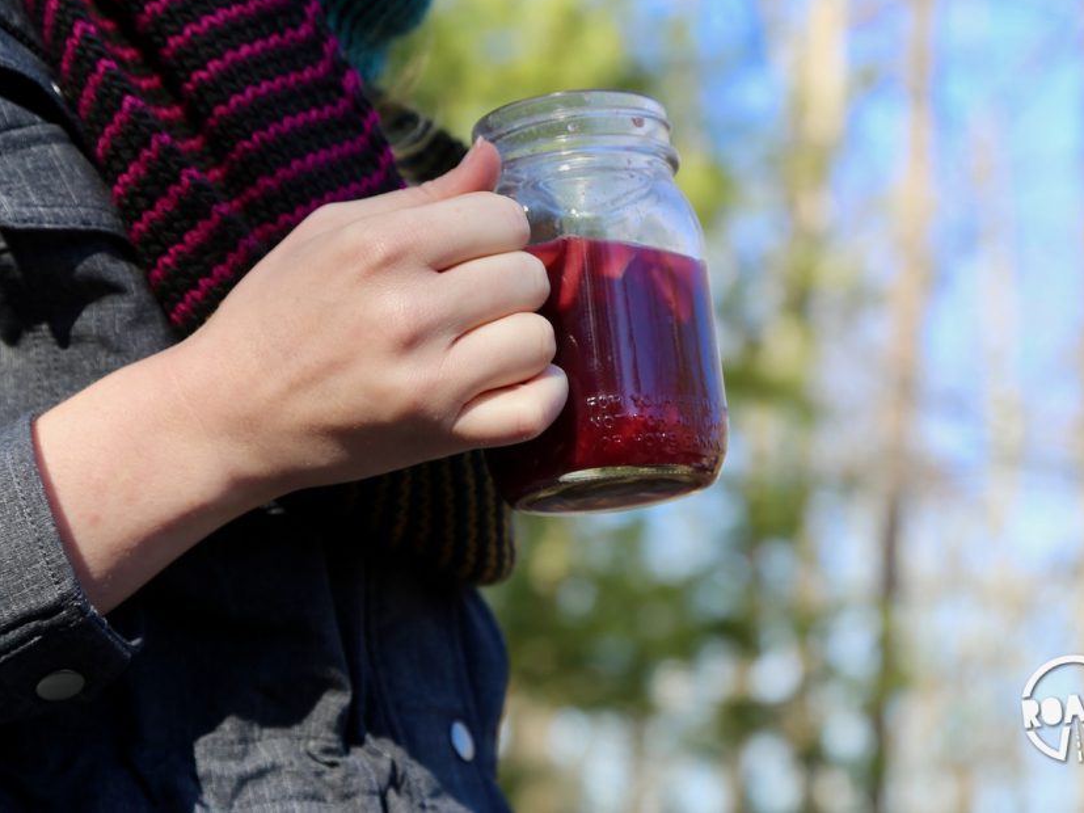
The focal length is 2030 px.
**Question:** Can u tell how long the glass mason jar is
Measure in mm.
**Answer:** 138

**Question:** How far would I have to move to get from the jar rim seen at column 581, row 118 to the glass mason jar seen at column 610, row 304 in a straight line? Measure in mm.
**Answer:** 78

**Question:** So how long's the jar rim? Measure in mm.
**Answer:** 67

